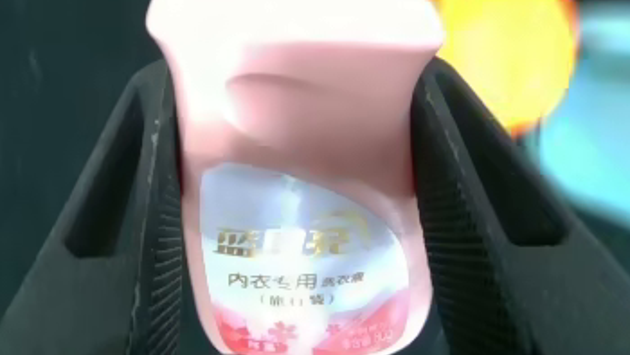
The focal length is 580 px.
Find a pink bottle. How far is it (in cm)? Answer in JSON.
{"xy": [294, 24], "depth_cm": 9.1}
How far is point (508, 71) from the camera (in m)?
0.198
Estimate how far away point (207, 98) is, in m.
0.098
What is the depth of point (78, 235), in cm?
8.2
